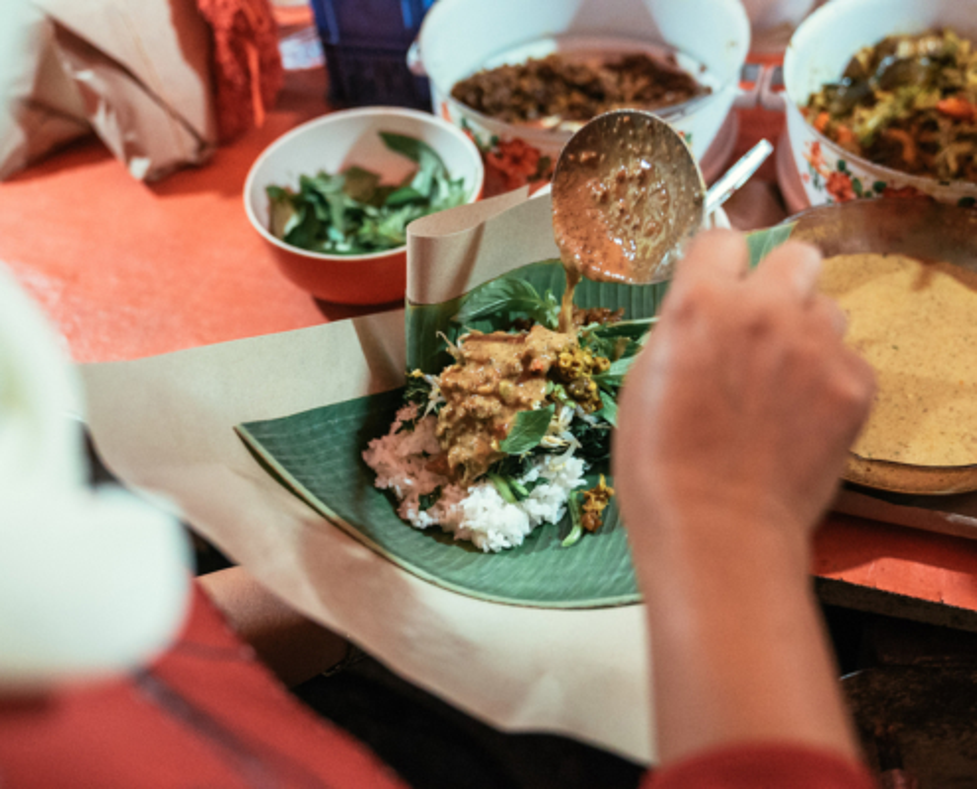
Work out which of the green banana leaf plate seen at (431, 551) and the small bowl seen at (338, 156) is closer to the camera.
green banana leaf plate
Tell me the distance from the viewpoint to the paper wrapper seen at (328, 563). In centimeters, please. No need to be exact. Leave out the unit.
38
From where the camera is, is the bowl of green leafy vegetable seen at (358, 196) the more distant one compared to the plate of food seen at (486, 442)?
yes
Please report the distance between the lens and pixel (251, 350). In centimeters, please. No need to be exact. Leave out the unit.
42
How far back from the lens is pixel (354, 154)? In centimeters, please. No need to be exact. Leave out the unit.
57
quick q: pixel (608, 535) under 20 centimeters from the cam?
no
